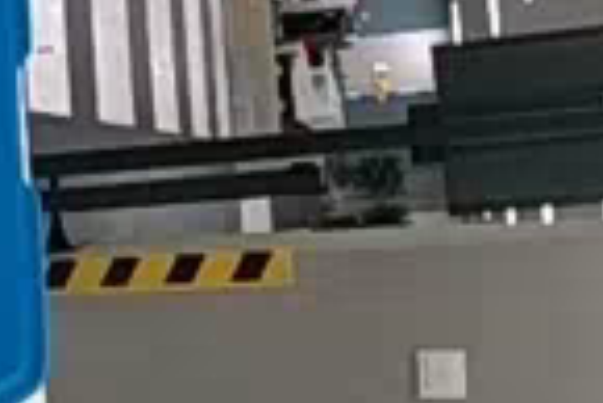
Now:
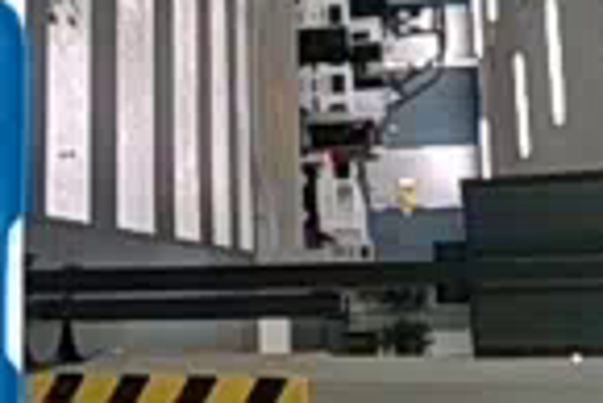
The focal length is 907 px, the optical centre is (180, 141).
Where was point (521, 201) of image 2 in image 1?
[490, 63]
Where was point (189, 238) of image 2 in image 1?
[169, 130]
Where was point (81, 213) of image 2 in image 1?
[63, 108]
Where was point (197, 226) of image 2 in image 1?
[176, 119]
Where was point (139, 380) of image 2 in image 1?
[130, 262]
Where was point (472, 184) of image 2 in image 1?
[443, 50]
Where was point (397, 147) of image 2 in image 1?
[369, 34]
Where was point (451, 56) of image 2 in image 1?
out of view
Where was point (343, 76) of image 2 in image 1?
out of view
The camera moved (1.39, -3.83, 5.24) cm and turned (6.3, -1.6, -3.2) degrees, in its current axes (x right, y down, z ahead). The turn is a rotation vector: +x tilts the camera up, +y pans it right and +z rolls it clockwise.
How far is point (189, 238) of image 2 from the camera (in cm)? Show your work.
Same point in image 1: (169, 130)
Lens distortion: small
With the camera's turn undone = (169, 130) rotated by (-6.3, 1.6, 3.2) degrees = (192, 230)
Disparity in y = 230 - 238 = -8 px, too small to triangulate
Estimated depth ≈ 460.9 cm
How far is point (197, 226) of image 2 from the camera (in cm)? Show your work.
Same point in image 1: (176, 119)
Lens distortion: small
With the camera's turn undone = (176, 119) rotated by (-6.3, 1.6, 3.2) degrees = (200, 219)
Disparity in y = 219 - 226 = -7 px, too small to triangulate
Estimated depth ≈ 483.3 cm
